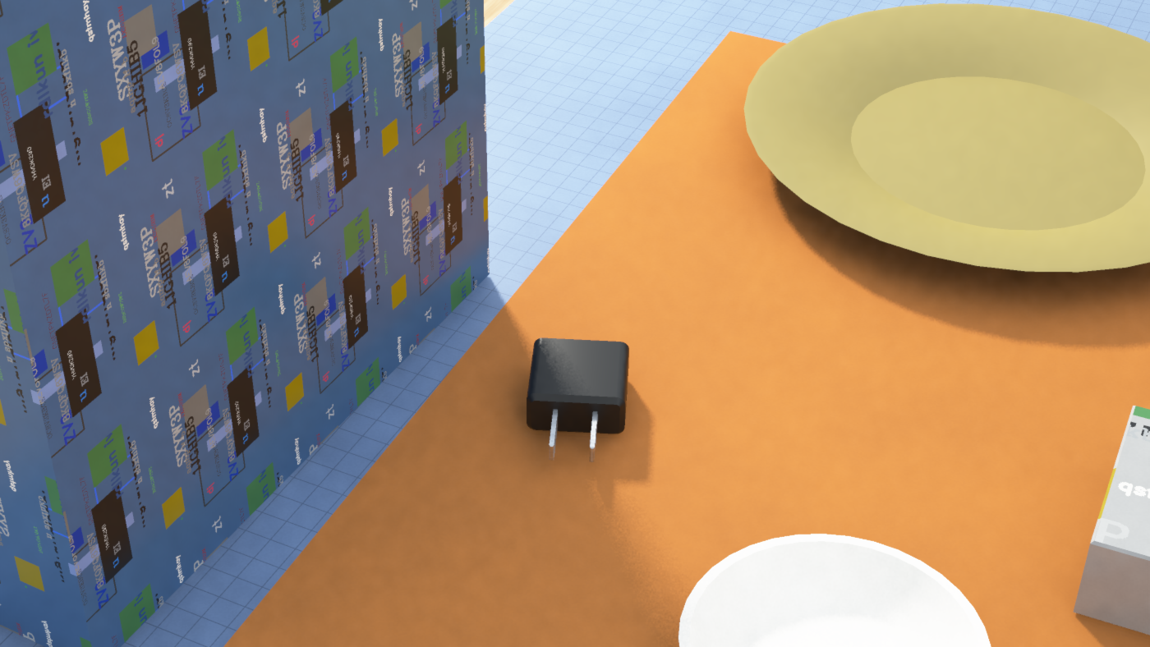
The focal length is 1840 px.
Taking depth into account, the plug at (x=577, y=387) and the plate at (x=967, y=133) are 24cm apart.
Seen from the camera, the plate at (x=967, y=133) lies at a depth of 74cm.
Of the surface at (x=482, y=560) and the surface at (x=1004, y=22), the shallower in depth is the surface at (x=482, y=560).
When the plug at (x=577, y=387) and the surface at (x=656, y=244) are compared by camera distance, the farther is the surface at (x=656, y=244).
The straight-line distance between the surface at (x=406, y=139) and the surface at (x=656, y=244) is 13cm.
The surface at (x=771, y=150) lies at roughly 71cm from the camera.
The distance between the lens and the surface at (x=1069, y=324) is 64cm.
